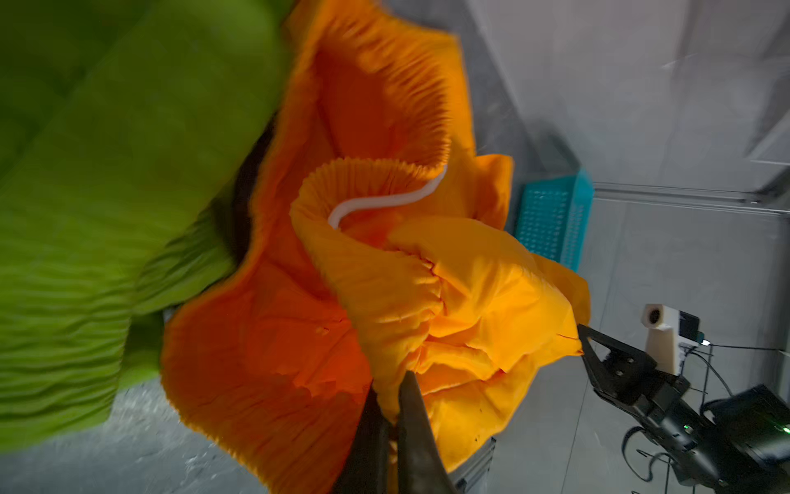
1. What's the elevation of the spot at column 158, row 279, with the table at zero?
about 41mm
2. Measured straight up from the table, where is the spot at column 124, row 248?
about 62mm
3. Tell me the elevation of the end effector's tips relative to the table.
about 151mm
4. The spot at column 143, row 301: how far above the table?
about 39mm
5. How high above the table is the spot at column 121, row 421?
about 0mm
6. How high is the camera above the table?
about 204mm
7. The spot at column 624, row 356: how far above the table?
about 216mm
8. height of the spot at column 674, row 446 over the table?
about 275mm
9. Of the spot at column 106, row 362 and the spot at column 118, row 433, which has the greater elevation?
the spot at column 106, row 362
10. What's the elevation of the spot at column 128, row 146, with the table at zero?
about 73mm
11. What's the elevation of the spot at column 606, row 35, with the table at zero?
about 130mm
